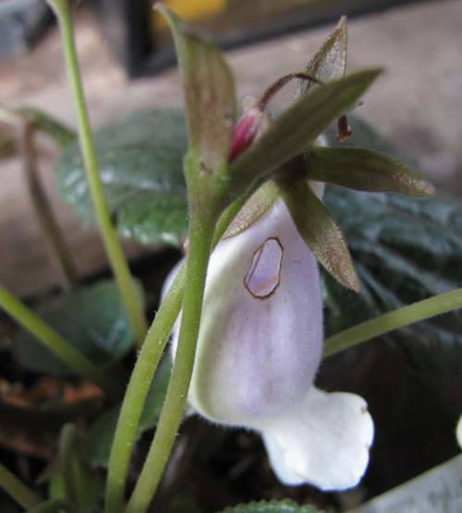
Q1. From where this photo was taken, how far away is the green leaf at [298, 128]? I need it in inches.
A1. Approx. 3.5 inches.

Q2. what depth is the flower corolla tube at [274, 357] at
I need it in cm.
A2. Approx. 10.9 centimeters.

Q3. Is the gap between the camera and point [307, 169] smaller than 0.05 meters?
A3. No.

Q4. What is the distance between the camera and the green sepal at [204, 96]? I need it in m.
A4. Approx. 0.087 meters.

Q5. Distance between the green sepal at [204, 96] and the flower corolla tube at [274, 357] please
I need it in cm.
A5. Approx. 3.7 centimeters.

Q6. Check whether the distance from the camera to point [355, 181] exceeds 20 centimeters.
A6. No.

